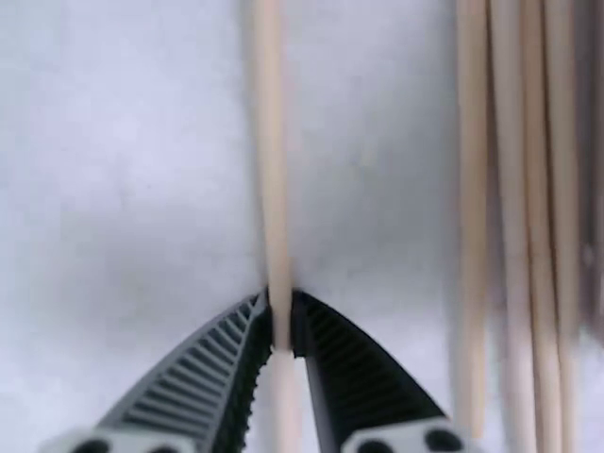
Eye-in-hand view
**am i right that pixel (215, 430) is further from camera than pixel (77, 235)**
no

**What's the depth of the loose chopsticks at (510, 190) in this frame, in millimetres?**
108 mm

**Pixel (440, 326) vs pixel (350, 118): how much deeper into the scene is the first, in millimetres?**
21 mm

